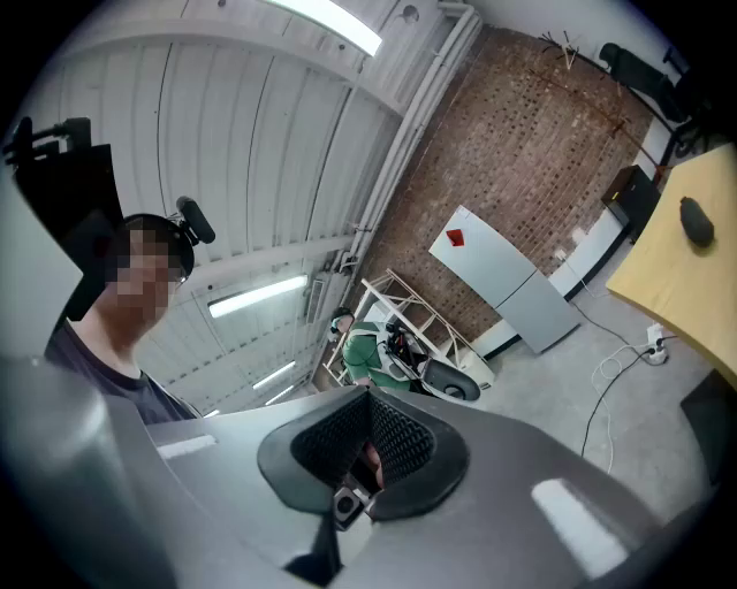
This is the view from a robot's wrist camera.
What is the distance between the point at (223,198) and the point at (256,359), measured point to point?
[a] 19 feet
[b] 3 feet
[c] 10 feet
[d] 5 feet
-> [c] 10 feet
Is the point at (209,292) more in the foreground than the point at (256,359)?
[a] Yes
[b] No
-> [a] Yes
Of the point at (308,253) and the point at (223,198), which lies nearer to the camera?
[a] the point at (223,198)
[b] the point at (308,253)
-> [a] the point at (223,198)
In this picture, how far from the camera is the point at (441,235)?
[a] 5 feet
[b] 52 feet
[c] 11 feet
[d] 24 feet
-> [a] 5 feet
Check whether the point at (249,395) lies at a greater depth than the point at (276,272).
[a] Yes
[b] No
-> [a] Yes
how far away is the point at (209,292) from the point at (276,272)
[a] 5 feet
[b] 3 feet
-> [b] 3 feet
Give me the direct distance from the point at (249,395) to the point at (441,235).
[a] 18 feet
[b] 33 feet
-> [a] 18 feet
